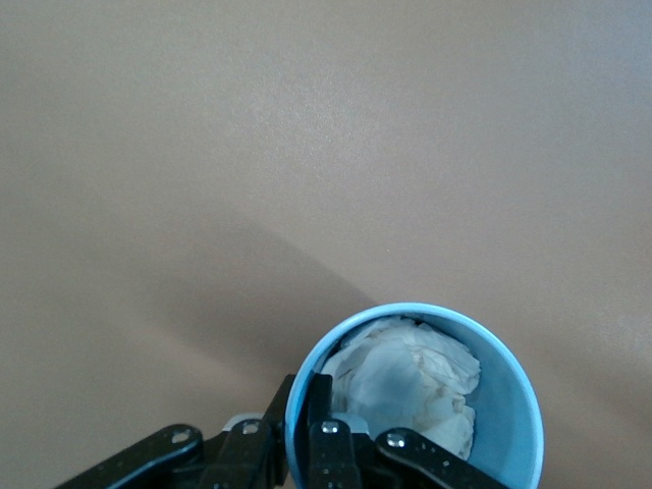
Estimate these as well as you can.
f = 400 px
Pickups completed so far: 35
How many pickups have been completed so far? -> 35 pickups
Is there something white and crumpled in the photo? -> Yes, there is something white and crumpled in view.
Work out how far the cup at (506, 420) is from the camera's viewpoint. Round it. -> 15 centimeters
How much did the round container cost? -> Can't tell from the photo.
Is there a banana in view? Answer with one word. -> No
